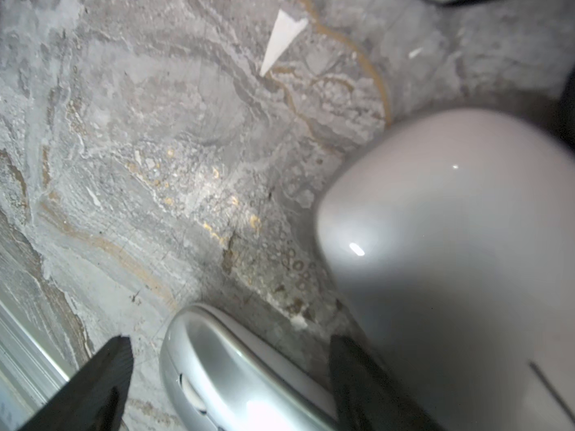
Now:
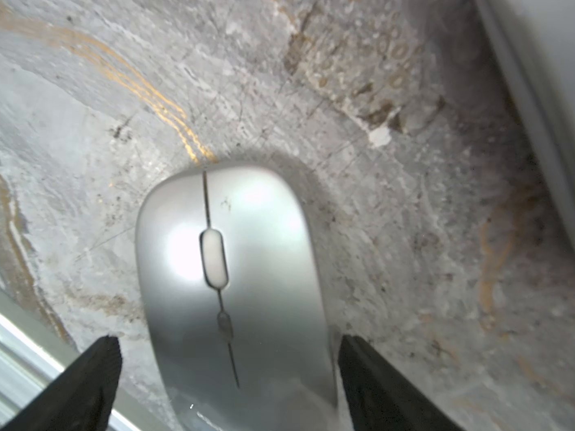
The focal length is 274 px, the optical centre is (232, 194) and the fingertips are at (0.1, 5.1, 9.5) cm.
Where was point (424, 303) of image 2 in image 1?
out of view
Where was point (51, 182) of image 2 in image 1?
[103, 323]
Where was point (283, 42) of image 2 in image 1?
[219, 254]
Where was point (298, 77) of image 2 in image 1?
[233, 277]
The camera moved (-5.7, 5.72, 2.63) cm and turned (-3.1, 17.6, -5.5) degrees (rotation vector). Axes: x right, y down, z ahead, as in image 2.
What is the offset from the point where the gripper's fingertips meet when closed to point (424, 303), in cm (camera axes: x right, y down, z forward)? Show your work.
Match in image 1: out of view, so can't triangulate
Depth ≈ 9.2 cm
Right of the camera ≈ 6.5 cm
Down from the camera ≈ 3.4 cm
From the fingertips = (right, down, depth) - fingertips = (6.5, 3.4, 9.2) - (0.1, 5.1, 9.5) = (6.4, -1.7, -0.3) cm
If I closed now, would that point be between the fingertips? no
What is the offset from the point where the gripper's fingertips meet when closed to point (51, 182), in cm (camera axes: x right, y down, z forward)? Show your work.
Match in image 1: (103, 323)
Lens distortion: small, but non-square pixels can throw off triangulation
Depth ≈ 10.6 cm
Right of the camera = (x - centre x) · depth / focal length = (51 - 232) · 10.6 / 274 = -7.0 cm
Down from the camera = (y - centre y) · depth / focal length = (182 - 194) · 10.6 / 274 = -0.5 cm
From the fingertips = (right, down, depth) - fingertips = (-7.0, -0.5, 10.6) - (0.1, 5.1, 9.5) = (-7.1, -5.6, 1.1) cm
If I closed now, would that point be between the fingertips? no
